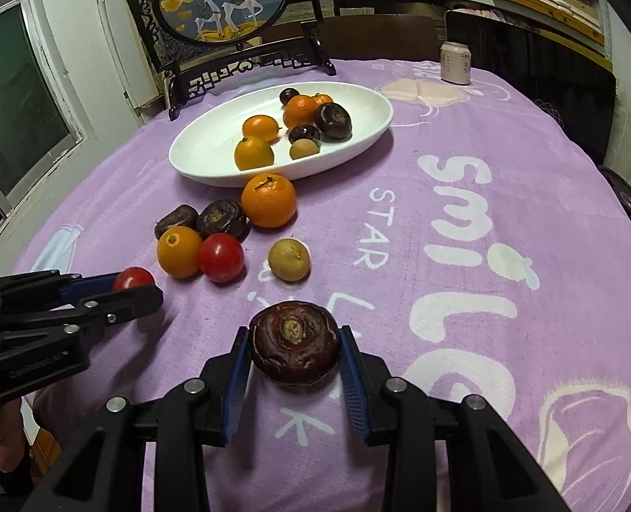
Of pixel (163, 358) and pixel (318, 183), the one sitting further away is pixel (318, 183).
The actual distance between pixel (163, 358) and pixel (225, 242) is close to 8.3 cm.
The distance from the camera to pixel (225, 242) comes out to 16.3 cm.
In camera coordinates, pixel (266, 388) has a depth of 12.4 cm.
Seen from the camera, pixel (247, 295) lies at a depth of 16.6 cm.
From pixel (123, 340) to pixel (212, 321) it is 7.3 cm.
